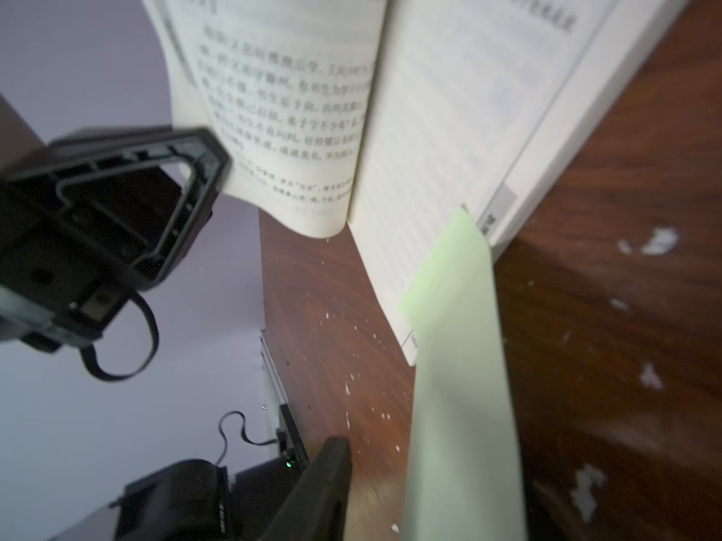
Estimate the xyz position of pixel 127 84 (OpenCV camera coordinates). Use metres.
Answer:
(-0.303, -0.227, 0.439)

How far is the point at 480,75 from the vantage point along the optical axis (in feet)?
0.25

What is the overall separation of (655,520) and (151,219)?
226 mm

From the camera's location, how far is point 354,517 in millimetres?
206

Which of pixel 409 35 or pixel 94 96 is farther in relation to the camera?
pixel 94 96

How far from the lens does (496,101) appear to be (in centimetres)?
7.3

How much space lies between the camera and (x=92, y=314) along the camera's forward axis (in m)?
0.18

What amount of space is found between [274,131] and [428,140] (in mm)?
56

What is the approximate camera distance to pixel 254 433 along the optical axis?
69.3cm

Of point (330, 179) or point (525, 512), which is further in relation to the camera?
point (330, 179)

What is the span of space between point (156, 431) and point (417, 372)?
687mm

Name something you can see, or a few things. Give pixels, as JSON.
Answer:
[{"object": "note", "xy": [463, 374]}]

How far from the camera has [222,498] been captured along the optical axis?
332mm

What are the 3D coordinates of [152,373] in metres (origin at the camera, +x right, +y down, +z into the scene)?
(-0.354, 0.165, 0.569)

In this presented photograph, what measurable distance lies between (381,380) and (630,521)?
0.11 meters

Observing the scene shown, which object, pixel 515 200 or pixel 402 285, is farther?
pixel 402 285

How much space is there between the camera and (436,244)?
101 millimetres

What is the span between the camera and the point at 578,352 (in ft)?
0.22
